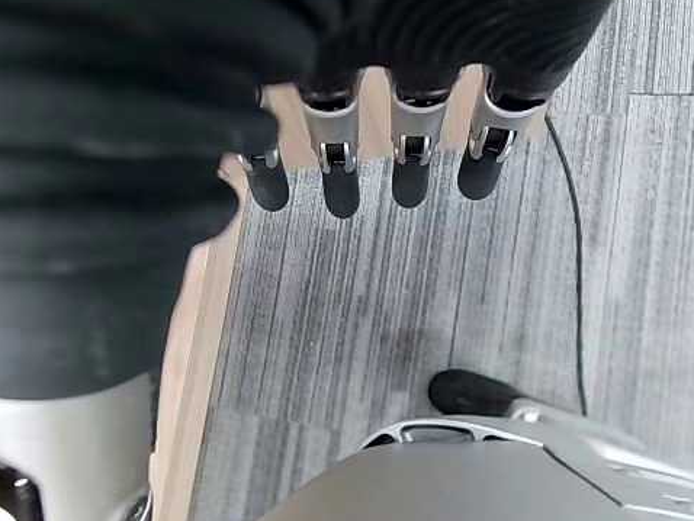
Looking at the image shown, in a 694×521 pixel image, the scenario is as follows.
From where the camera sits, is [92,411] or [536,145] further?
[536,145]

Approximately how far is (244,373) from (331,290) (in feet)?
0.573

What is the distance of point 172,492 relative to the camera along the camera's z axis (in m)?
0.576

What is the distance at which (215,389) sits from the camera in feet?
2.113

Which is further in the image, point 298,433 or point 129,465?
point 298,433

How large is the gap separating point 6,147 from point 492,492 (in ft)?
0.387

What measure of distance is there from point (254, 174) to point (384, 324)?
0.480 metres

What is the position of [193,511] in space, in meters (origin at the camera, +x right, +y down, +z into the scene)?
(-0.219, 0.359, 0.612)

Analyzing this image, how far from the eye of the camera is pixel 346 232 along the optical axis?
650 millimetres

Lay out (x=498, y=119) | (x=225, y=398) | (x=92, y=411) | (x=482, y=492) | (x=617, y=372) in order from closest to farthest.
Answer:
(x=92, y=411), (x=482, y=492), (x=498, y=119), (x=617, y=372), (x=225, y=398)

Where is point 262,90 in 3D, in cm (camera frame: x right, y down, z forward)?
(-1.2, -2.4, 6.7)

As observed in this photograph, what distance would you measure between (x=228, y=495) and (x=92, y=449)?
24.85 inches

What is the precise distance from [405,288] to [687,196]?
0.345 meters

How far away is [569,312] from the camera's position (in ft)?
1.867

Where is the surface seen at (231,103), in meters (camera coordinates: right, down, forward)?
(-0.015, -0.021, 0.062)

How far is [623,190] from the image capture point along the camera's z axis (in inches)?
23.11

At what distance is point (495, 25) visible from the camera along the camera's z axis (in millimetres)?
79

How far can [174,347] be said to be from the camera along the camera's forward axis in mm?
599

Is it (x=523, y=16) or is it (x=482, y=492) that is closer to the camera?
(x=523, y=16)

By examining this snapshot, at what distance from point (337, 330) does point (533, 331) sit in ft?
0.818

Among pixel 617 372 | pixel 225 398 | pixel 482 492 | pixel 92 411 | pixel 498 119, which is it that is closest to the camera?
pixel 92 411

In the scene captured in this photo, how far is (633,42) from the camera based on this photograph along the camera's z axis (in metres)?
0.622

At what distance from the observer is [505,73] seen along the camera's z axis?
10.0cm
